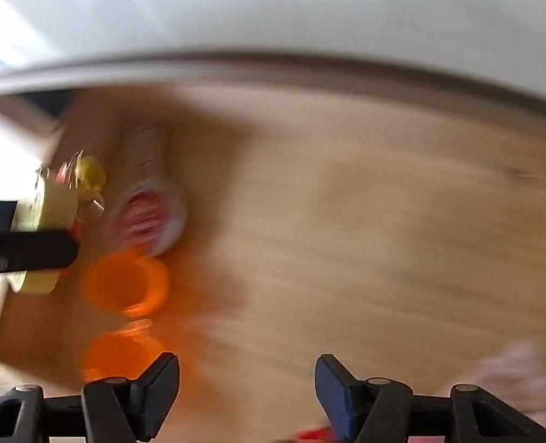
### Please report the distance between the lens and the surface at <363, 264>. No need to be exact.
24 cm.

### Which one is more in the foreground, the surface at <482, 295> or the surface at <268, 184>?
The surface at <482, 295>.

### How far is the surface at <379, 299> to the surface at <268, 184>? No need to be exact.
10 cm.

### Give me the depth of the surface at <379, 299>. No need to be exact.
23 cm.

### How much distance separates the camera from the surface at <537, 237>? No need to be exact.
21 cm.

